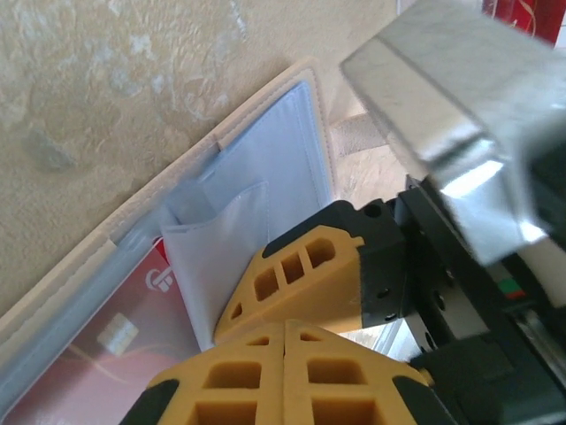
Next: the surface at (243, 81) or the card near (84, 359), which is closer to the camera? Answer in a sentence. The card near (84, 359) is nearer the lens.
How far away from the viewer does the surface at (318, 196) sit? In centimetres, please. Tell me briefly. Roughly 17.9 centimetres from the viewpoint.
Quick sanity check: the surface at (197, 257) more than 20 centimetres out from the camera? No
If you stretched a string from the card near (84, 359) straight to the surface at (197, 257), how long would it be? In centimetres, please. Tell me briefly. About 4.1 centimetres apart.
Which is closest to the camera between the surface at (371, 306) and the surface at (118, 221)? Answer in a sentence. The nearer one is the surface at (118, 221).
